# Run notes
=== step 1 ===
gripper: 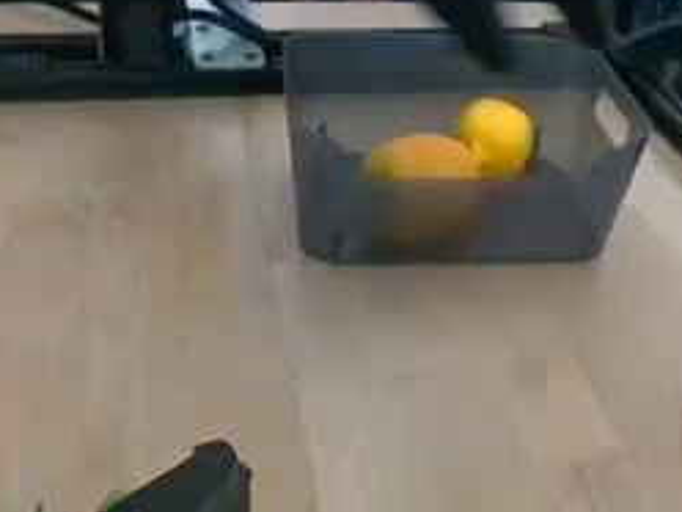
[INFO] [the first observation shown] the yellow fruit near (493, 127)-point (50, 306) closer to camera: point (50, 306)
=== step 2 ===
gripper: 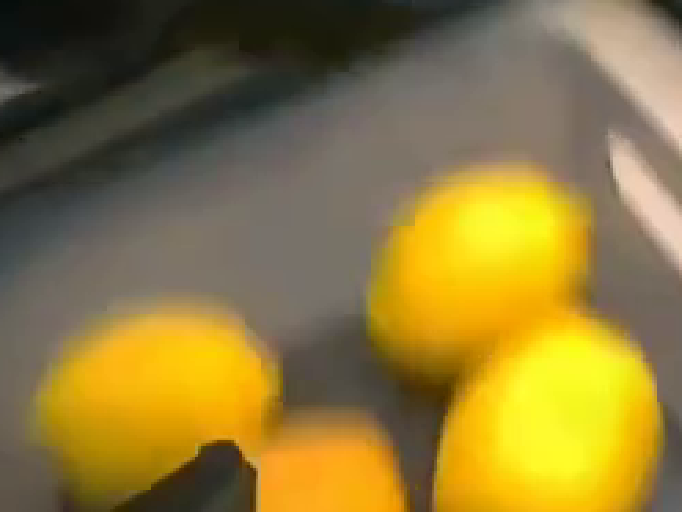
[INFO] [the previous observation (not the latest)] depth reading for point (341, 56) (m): 0.574
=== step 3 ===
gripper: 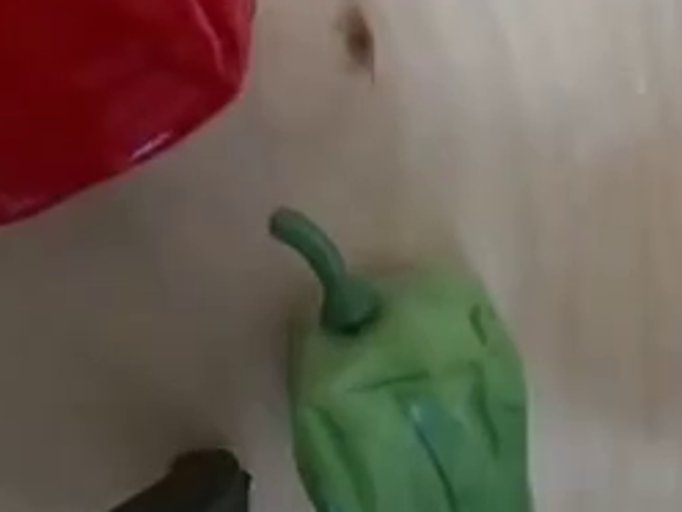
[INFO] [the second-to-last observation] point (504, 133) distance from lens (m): 0.320
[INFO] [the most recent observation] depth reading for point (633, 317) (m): 0.108
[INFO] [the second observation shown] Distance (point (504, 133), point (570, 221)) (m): 0.100
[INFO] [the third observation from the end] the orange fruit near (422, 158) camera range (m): 0.488
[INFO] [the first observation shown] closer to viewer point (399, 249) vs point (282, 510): point (282, 510)
